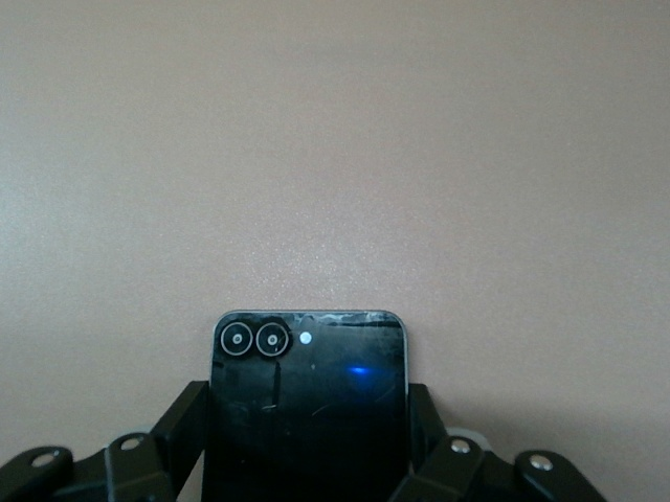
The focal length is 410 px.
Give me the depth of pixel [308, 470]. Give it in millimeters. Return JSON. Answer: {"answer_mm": 144}
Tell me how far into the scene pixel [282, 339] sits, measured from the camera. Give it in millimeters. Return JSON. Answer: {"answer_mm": 155}
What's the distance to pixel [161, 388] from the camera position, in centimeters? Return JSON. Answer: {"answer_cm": 16.9}
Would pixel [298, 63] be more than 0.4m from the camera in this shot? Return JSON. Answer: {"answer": false}
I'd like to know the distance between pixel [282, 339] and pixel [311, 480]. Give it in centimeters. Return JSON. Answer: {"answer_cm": 5.1}
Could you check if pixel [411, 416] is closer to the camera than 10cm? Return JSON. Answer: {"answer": false}
